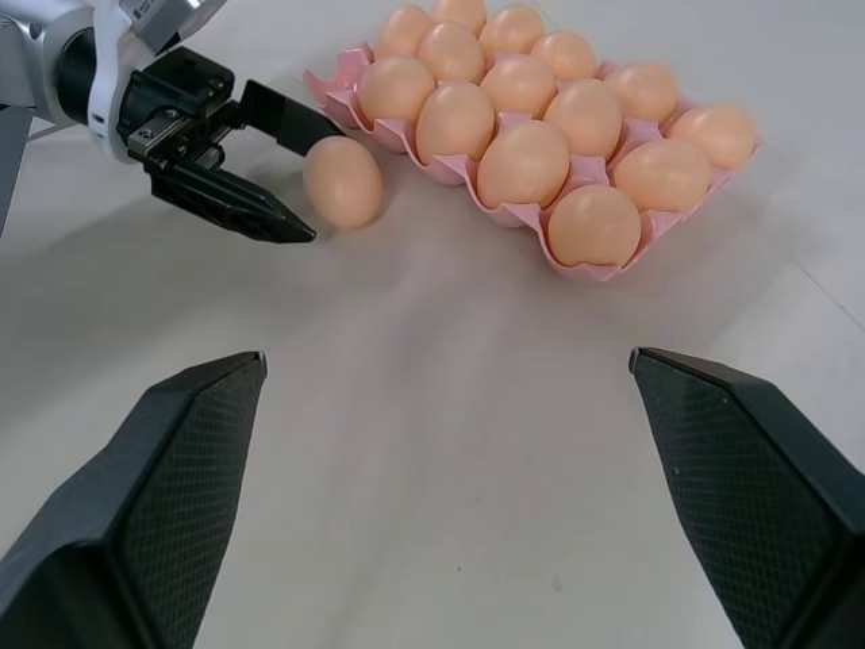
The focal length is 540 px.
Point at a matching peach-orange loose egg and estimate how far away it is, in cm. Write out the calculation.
Pixel: (341, 183)
Opposite edges: (328, 137), (358, 227)
Apparent span = sqrt((358 - 328)^2 + (227 - 137)^2) = 95 px
Actual span: about 4.6 cm
Depth = focal length * actual span / apparent span = 540 * 4.6 / 95 = 26.1 cm
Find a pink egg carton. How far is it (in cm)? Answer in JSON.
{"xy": [503, 211], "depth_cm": 25.8}
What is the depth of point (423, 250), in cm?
27.4
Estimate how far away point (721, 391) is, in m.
0.074
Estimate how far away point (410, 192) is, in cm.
30.3
